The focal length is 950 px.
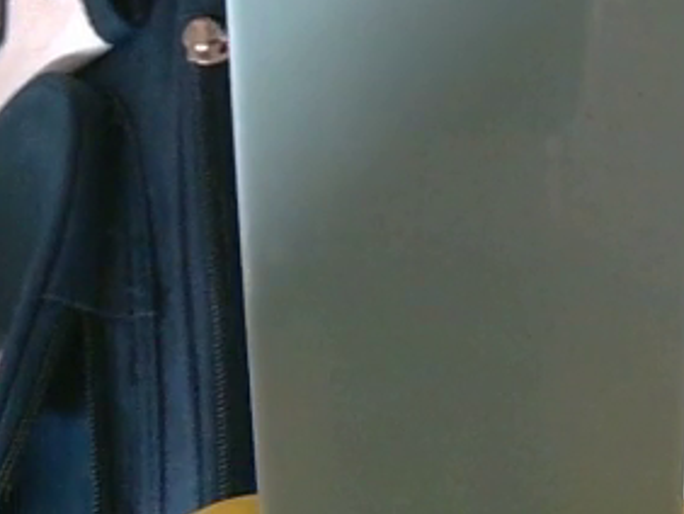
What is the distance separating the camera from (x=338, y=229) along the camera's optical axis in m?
0.07

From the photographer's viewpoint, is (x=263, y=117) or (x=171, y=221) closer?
(x=263, y=117)

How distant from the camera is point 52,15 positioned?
0.29 metres

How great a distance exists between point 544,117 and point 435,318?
0.02 metres

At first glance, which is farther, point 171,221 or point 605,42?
point 171,221

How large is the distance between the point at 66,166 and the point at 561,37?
0.23 m

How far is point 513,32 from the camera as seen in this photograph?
0.06m

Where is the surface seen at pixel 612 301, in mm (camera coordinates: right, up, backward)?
(19, -3, -65)

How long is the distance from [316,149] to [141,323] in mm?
225

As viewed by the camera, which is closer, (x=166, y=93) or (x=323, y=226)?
(x=323, y=226)

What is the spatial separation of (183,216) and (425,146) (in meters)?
0.21

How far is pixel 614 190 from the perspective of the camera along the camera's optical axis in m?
0.06

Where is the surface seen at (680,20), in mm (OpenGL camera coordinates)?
(22, 16, -59)

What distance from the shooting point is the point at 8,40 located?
12.53 inches

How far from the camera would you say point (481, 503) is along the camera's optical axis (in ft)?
0.23

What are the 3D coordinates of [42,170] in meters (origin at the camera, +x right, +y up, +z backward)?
(-0.085, 0.025, -0.282)

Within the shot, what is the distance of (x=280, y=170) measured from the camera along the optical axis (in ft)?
0.21

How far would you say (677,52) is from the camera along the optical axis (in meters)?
0.06

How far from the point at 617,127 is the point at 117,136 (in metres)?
0.23

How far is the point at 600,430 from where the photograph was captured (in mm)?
67
